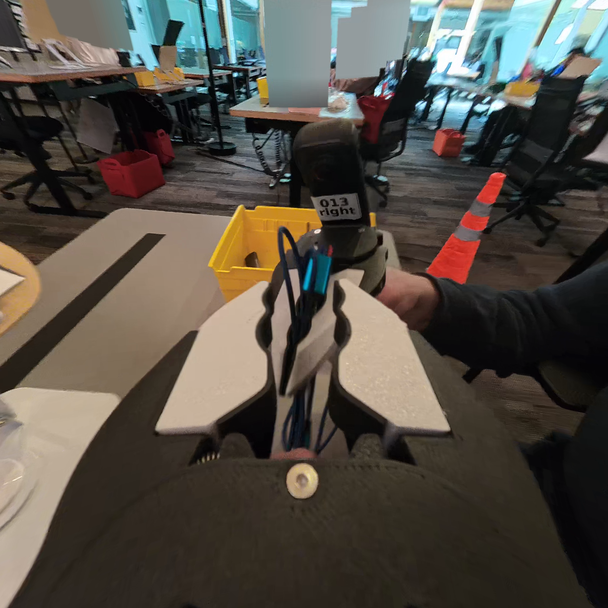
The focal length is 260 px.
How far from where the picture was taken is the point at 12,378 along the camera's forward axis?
0.35 meters

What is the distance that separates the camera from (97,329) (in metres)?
0.41

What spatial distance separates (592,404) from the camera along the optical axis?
0.916ft

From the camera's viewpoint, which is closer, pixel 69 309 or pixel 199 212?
pixel 69 309

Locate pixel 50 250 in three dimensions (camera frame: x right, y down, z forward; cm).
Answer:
(-169.5, -35.5, 170.7)

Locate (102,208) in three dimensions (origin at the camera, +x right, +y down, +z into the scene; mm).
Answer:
(-1714, -816, 2173)

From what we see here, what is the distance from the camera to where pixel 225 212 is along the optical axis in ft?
7.29

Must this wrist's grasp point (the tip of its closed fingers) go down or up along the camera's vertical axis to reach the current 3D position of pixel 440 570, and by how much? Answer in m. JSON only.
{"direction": "down", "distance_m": 0.051}

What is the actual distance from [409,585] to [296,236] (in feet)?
1.81

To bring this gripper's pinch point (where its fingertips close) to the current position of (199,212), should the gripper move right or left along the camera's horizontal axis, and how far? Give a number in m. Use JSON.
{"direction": "left", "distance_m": 0.897}

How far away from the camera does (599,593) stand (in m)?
0.22

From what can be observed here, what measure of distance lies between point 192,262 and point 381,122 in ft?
6.83

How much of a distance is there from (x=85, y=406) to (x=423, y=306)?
0.43m

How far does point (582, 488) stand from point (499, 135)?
4.46 metres

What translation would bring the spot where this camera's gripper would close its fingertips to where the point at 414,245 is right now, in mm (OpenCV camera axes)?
(853, -440, 1835)

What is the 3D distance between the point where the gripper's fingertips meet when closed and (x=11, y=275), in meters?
0.28

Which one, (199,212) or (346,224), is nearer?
(346,224)

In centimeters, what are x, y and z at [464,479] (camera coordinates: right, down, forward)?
(3.3, 3.6, 5.2)

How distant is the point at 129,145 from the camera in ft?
8.60

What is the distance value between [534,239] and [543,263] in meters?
0.37

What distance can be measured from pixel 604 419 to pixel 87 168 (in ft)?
13.03

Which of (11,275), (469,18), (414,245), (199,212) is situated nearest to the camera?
(11,275)

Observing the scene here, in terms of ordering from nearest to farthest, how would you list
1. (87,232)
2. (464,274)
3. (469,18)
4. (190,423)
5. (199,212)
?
1. (190,423)
2. (87,232)
3. (464,274)
4. (199,212)
5. (469,18)

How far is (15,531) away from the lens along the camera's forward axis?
0.24 meters

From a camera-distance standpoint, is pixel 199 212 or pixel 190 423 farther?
pixel 199 212

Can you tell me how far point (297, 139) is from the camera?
6.87 inches

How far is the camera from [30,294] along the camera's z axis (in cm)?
24.6
